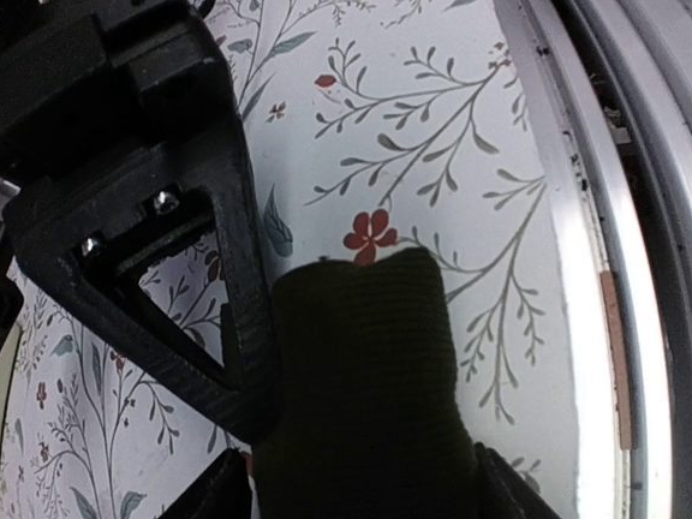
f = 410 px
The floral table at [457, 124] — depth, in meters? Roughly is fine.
0.13 m
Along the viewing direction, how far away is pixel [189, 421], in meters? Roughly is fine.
0.14 m
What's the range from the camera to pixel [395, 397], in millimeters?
96 mm
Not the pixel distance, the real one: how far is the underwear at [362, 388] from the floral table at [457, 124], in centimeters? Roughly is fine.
9 cm
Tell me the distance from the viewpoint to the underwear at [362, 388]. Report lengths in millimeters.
98 mm
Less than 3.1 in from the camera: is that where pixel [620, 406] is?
No
